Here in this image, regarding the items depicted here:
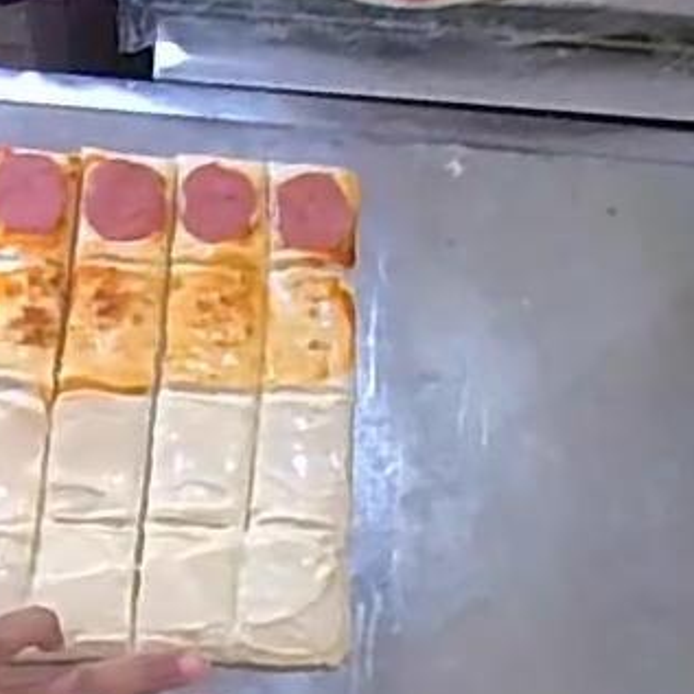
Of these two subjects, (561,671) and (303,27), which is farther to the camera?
(303,27)

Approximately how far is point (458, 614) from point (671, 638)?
3.91 inches

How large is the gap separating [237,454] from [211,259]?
0.328ft

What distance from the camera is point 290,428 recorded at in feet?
1.963

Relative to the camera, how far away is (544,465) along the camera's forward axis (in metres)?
0.631

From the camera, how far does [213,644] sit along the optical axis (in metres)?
0.561

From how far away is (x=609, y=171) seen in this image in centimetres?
70.1

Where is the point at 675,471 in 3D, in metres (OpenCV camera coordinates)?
(0.162, 0.062, 0.642)

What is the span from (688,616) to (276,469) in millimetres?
206

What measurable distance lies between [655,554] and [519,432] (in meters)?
0.086

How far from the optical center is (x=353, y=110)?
27.70 inches

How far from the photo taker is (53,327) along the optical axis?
0.589 metres

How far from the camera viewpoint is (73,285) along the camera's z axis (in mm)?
596

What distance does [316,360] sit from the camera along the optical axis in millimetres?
612

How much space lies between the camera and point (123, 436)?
0.583 metres

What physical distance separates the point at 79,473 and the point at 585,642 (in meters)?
0.251

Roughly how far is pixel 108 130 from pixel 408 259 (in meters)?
0.174

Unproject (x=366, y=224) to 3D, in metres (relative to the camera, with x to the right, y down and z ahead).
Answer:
(0.009, -0.064, 0.645)

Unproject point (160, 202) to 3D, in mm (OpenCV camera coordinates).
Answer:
(-95, -74, 615)
